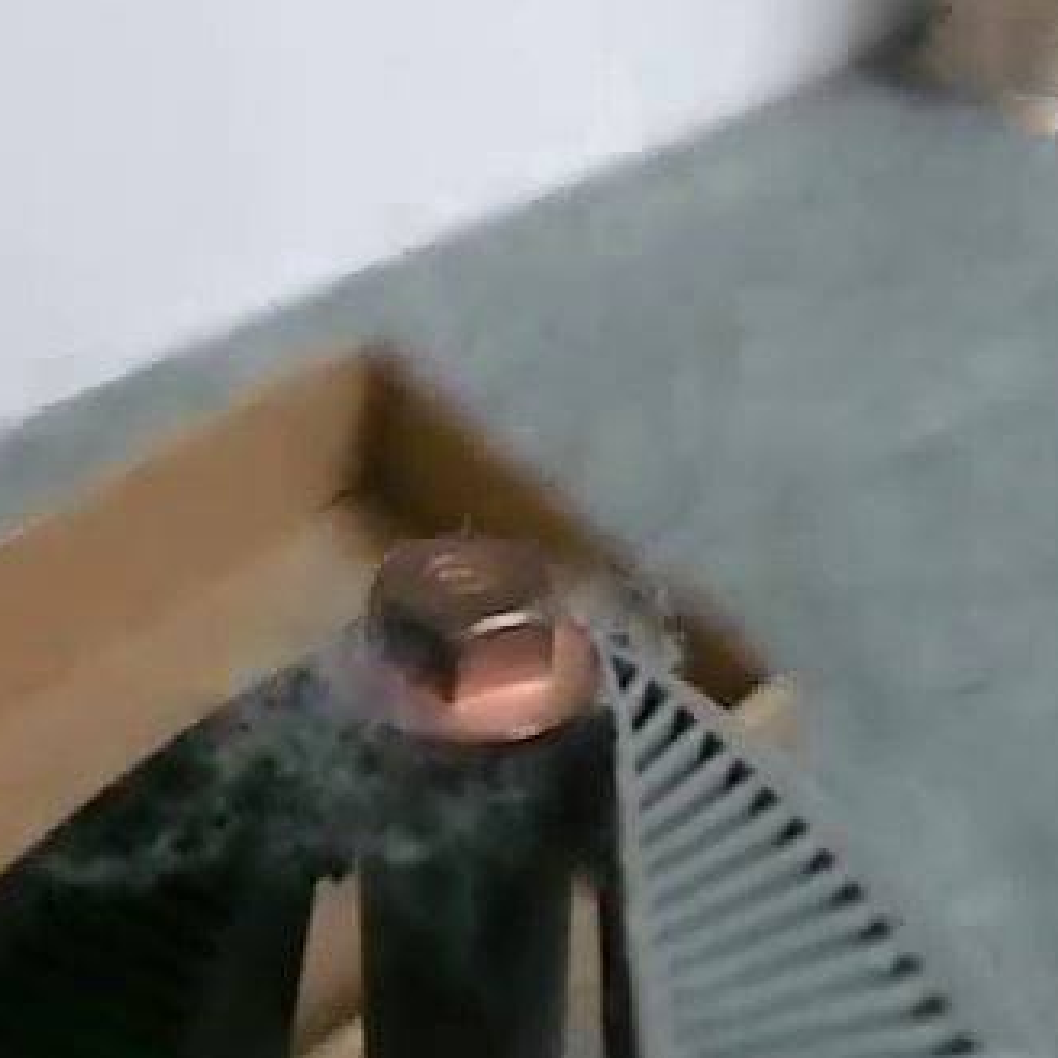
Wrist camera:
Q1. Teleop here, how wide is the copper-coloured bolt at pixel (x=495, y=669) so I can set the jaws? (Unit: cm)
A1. roughly 1.4 centimeters

